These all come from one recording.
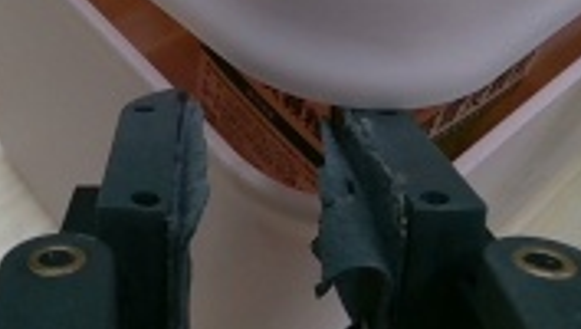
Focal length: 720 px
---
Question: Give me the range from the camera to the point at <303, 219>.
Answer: The camera is 107 millimetres from the point at <303, 219>.

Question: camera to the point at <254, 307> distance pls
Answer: Roughly 153 millimetres from the viewpoint.

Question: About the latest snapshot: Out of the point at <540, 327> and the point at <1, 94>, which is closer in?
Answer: The point at <540, 327> is nearer the lens.

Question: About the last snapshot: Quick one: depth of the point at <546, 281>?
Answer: 73 millimetres or so.

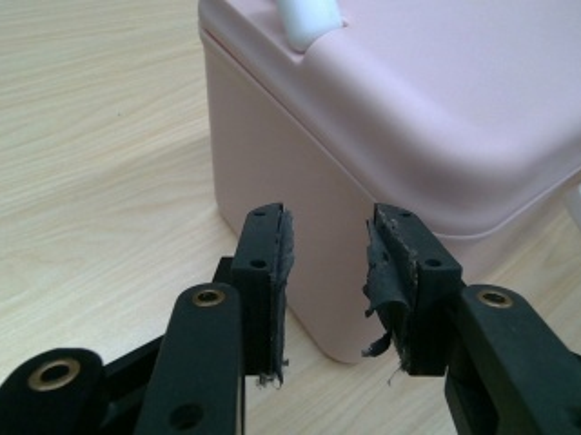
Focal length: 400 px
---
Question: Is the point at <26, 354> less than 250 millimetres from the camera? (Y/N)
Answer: Y

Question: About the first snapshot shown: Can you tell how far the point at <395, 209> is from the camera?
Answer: Maybe 81 millimetres.

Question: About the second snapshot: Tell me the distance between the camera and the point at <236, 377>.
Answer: Roughly 53 millimetres.

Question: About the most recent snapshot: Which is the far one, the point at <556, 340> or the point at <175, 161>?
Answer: The point at <175, 161> sits farther back.

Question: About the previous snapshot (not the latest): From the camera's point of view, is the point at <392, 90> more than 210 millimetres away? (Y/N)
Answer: N

